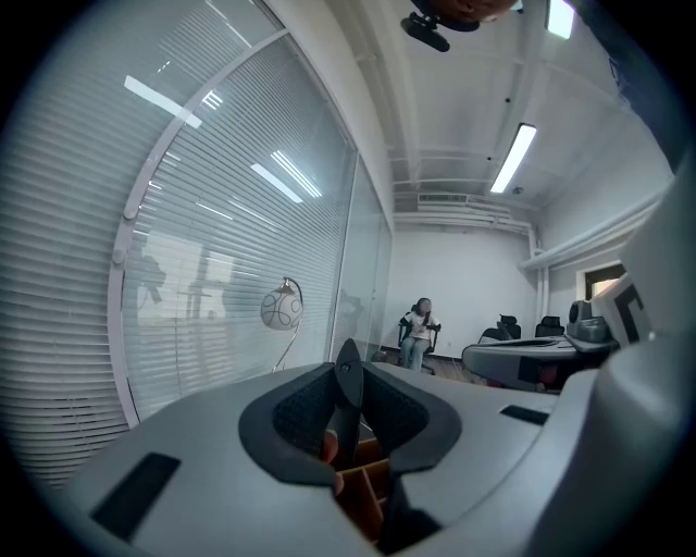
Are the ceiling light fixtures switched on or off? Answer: Switched on
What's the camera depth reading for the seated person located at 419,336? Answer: 88.9 inches from the camera.
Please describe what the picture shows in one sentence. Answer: The picture shows a wide-angle view over a grey and black gripper in a white-walled office, with a glass partition and blinds on the left and a person sitting on a chair in the background.
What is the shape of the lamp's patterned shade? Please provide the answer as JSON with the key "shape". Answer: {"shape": "spherical"}
